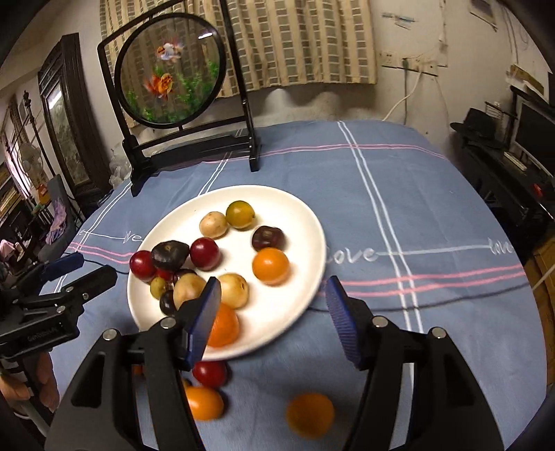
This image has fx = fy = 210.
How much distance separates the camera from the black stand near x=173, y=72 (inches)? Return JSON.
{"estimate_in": 13.6}

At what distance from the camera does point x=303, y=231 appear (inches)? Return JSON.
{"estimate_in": 10.1}

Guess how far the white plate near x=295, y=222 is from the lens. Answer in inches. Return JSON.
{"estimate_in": 10.7}

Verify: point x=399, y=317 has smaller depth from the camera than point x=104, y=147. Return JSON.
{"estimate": true}

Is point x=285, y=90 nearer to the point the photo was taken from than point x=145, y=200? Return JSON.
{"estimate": false}

